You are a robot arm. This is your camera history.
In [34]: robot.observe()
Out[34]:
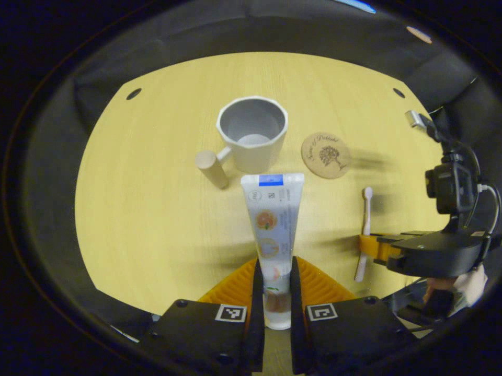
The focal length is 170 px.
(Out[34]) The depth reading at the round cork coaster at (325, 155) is 265 mm.
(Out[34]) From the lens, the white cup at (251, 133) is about 273 mm away.
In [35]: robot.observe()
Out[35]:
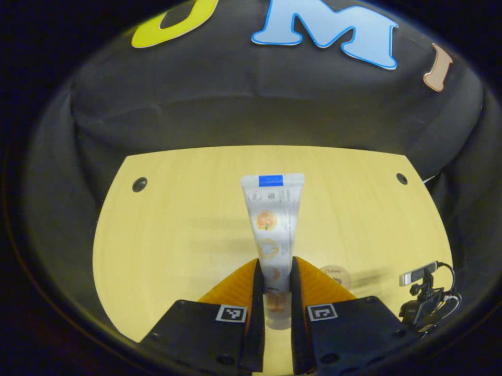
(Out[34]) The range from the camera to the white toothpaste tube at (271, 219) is 106 mm.
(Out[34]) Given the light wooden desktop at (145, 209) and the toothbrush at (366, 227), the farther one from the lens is the light wooden desktop.
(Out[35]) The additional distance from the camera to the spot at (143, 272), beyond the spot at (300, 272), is 179 mm.
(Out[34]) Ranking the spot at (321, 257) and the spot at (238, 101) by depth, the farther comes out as the spot at (321, 257).
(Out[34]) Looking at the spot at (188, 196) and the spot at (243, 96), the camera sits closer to the spot at (188, 196).
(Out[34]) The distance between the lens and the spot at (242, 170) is 258 mm.
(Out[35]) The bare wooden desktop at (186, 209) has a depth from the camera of 406 mm.
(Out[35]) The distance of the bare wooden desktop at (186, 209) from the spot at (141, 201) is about 169 mm.
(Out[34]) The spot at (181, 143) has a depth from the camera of 292 mm.
